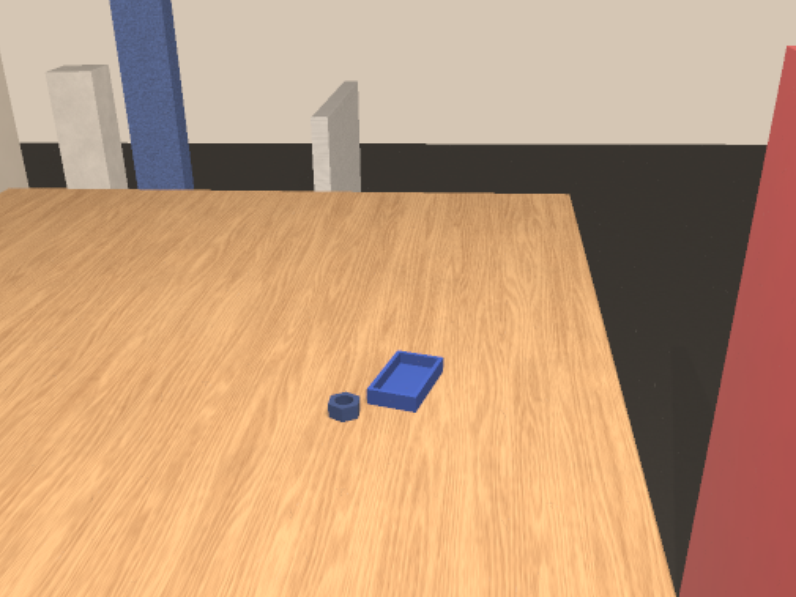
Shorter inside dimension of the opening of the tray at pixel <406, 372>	1.5 in
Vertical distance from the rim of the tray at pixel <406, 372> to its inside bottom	0.4 in
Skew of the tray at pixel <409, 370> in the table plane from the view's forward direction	20 degrees
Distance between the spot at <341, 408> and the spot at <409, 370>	4.1 in
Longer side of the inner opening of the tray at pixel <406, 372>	2.8 in
